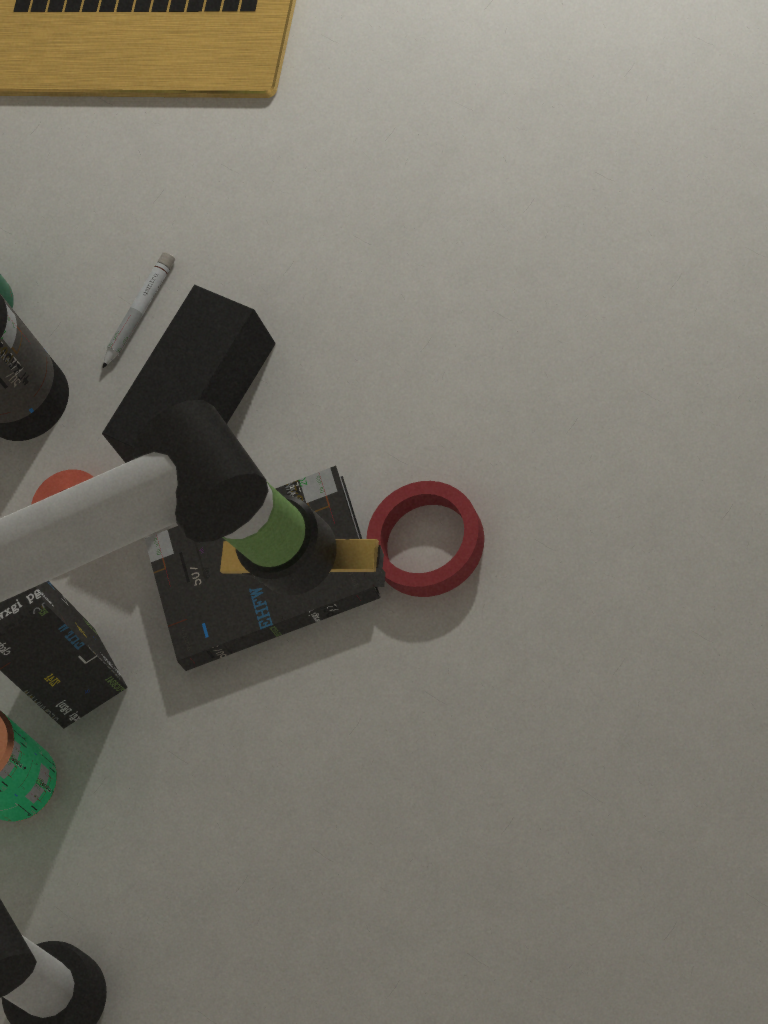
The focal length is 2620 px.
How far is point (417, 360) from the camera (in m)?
2.41
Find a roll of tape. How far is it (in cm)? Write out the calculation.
Pixel: (451, 569)
Edges: (405, 485), (450, 590)
Apparent size = √((450 − 405)² + (590 − 485)²) = 114 px
Actual size ≈ 10.6 cm
Distance = focal length × actual size ÷ apparent size = 2620 × 10.6 ÷ 114 = 243.6 cm
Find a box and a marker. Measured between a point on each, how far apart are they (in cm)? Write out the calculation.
Box: at (194, 365), depth ≈ 238.4 cm
Marker: at (138, 307), depth ≈ 249.4 cm
Gap across the image ≈ 8.7 cm
Depth gap = 249.4 − 238.4 = 11.0 cm
Total distance = √(gap across the image² + depth gap²) = √(8.7² + 11.0²) = 14.0 cm
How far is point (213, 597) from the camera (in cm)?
233.5
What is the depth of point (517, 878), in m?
2.18
